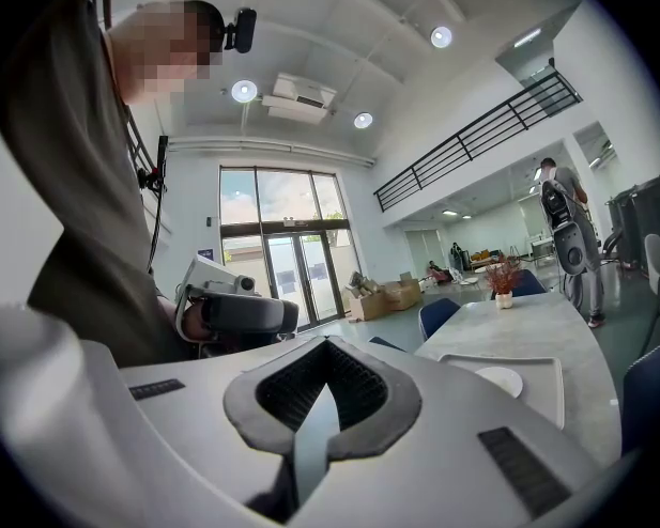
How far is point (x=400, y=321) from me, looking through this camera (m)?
Maybe 2.81 meters.
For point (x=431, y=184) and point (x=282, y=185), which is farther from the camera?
That's point (x=282, y=185).
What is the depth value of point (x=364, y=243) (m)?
Approximately 4.53 meters.
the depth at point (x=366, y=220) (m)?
Looks like 4.71 meters.
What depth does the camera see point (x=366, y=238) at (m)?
Roughly 4.59 meters from the viewpoint.
